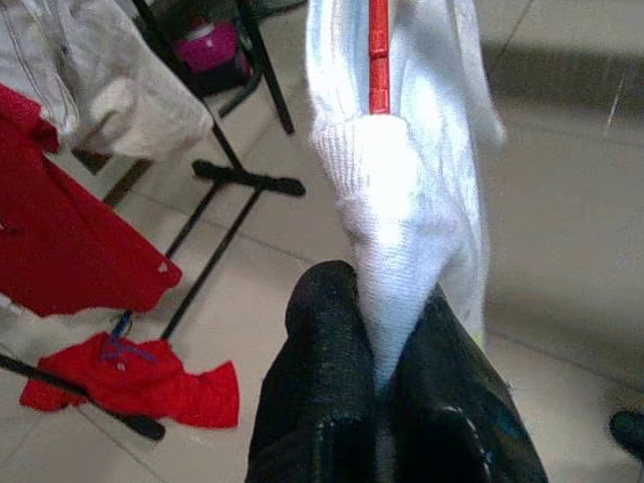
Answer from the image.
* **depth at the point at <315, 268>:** 0.08 m.
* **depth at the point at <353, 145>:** 0.07 m.
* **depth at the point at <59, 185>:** 0.70 m.
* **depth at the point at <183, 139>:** 0.89 m.
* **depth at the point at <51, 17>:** 0.66 m.
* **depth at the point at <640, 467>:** 0.70 m.
